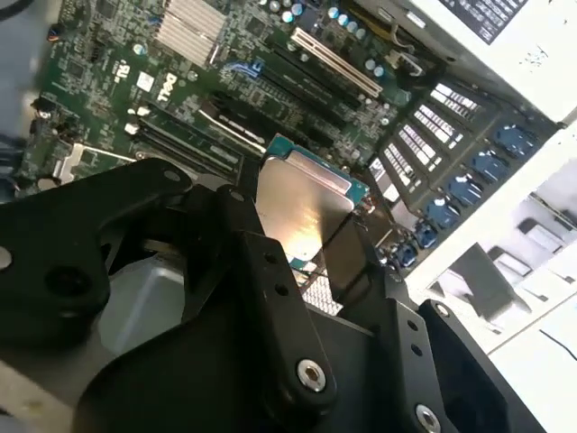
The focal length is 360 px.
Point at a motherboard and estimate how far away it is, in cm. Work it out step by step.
Location: (191, 83)
Endpoints: (41, 91), (415, 91)
Size in pixels = 415 - 41 = 374 px
True size ≈ 33.1 cm
Depth = focal length · true size / size in pixels = 360 · 33.1 / 374 = 31.9 cm
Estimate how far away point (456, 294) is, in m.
0.467
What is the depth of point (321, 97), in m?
0.315
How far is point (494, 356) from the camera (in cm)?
54.2
